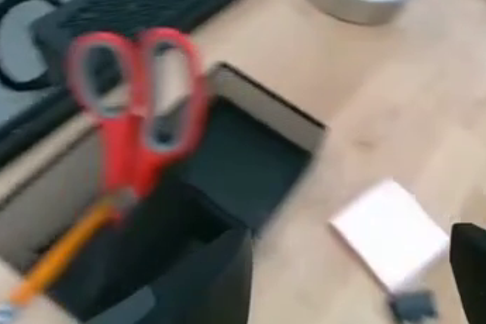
<question>Relative to my fingertips, how far to the side is the orange pencil seen at (64,252)?
[a] 6.7 in right
[b] 6.7 in left</question>
<answer>b</answer>
<question>To aim the TCP right at the orange pencil seen at (64,252), is that up or down in the image?
[a] up
[b] down</question>
<answer>b</answer>
